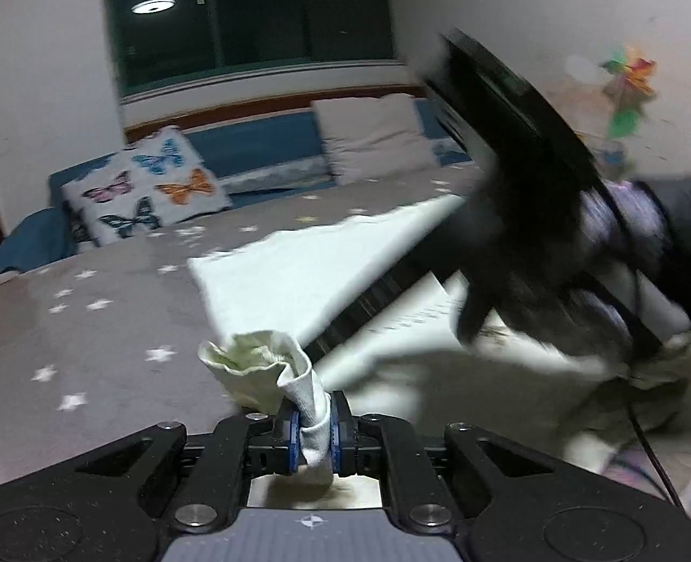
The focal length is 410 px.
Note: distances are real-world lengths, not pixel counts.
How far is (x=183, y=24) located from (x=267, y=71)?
68.6cm

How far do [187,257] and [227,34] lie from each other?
252.8 centimetres

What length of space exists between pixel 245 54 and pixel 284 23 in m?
0.38

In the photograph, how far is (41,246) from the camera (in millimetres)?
1248

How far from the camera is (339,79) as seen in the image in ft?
8.68

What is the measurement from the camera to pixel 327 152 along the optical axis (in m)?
1.98

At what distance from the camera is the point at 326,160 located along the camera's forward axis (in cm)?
202.4

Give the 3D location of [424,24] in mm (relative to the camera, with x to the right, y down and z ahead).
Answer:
(604, -1850, 2448)

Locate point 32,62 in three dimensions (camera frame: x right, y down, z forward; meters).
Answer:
(-1.487, -1.107, 1.298)

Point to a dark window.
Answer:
[251,8]

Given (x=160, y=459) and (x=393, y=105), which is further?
(x=393, y=105)

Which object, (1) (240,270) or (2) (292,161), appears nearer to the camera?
(1) (240,270)

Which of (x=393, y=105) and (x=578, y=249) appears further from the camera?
(x=393, y=105)

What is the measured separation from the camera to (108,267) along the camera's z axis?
49.1 cm

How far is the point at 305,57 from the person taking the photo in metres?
2.61

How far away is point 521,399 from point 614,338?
0.302 feet

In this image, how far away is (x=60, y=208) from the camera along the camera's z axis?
149.5cm

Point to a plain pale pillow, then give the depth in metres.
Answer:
[373,134], 1.987 metres

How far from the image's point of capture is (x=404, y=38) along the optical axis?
270.4 cm
